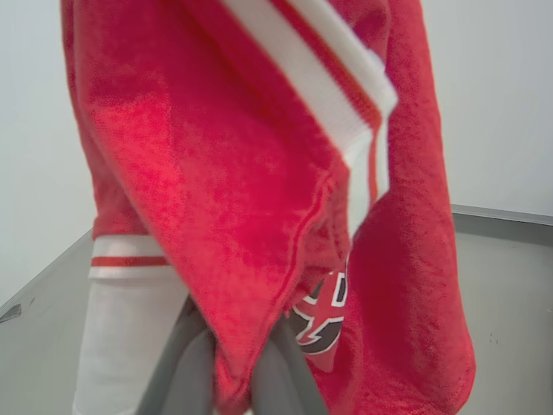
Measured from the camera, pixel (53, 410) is 20.3 in away.
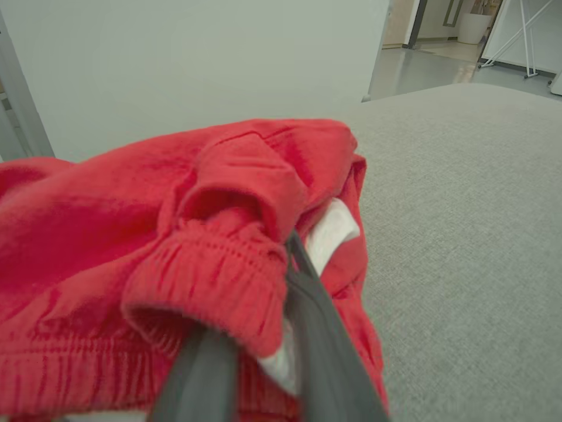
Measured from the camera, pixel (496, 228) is 9.7 in away.
